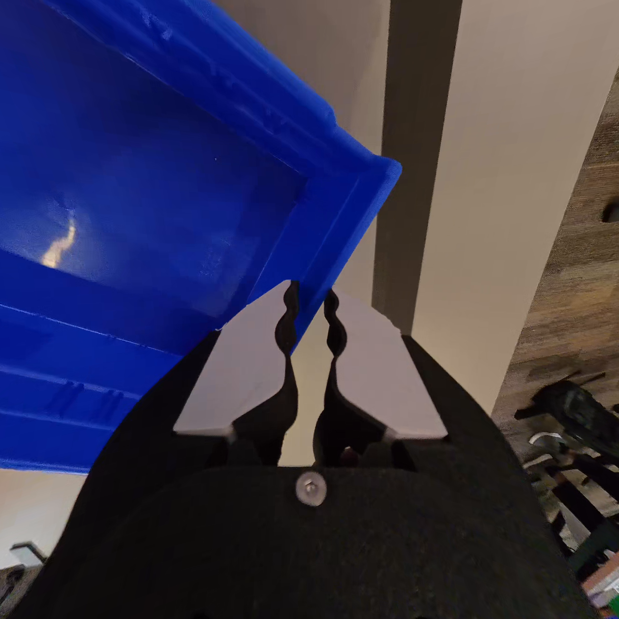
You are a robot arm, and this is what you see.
Along the viewing direction, how far away is the spot at column 516, row 44, in cm? Leave out the unit.

17.8

What is the direct line distance between the spot at column 325, row 73 and the spot at column 199, row 50, in cm? Leave out the unit.

9.7

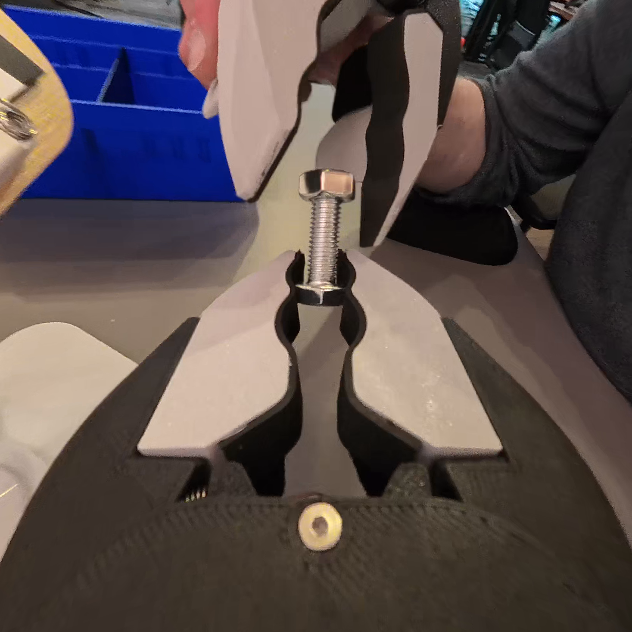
Along the viewing direction, how far away is the spot at column 290, row 212, in cm? Leave out the unit.

38.4

What is the direct line distance between the spot at column 105, row 4 and the spot at column 495, row 69, in cm? Leave out the unit.

345.9

